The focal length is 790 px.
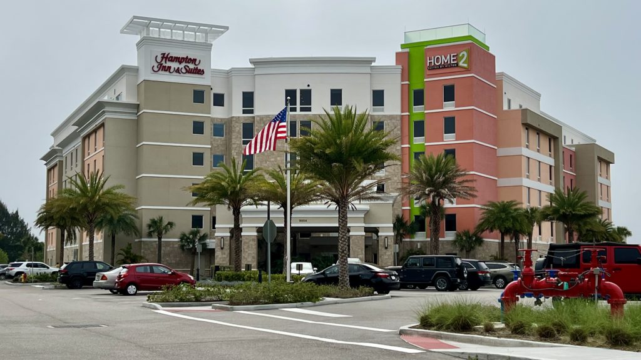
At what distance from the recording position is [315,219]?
2443 inches

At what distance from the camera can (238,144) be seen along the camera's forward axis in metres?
69.4

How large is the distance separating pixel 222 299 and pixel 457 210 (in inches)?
1627

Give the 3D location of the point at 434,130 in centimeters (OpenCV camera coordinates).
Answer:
(979, -427, 6788)

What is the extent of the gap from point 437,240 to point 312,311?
106ft

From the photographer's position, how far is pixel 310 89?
68.4m

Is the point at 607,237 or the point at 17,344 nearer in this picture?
the point at 17,344

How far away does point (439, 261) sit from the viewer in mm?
39031

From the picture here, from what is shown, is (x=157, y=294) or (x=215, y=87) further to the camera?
(x=215, y=87)

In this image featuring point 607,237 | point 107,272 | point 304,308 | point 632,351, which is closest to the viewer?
point 632,351

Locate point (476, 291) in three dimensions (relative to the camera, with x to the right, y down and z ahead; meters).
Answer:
(7.60, 5.44, 38.53)

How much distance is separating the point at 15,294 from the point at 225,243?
24.7m

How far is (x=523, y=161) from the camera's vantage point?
231 feet

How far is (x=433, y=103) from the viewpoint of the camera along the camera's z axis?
223 ft

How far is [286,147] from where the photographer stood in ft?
220

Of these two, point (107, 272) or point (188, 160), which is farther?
point (188, 160)

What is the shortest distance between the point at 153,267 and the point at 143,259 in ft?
98.3

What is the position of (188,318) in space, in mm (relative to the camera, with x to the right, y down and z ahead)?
(-3681, 3856, 22016)

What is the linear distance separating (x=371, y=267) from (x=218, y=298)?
8308mm

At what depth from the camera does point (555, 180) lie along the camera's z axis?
78875 millimetres

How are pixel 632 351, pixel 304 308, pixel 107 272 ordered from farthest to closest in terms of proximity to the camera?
pixel 107 272 → pixel 304 308 → pixel 632 351

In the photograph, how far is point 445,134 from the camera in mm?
67750

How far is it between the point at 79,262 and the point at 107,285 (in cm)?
935
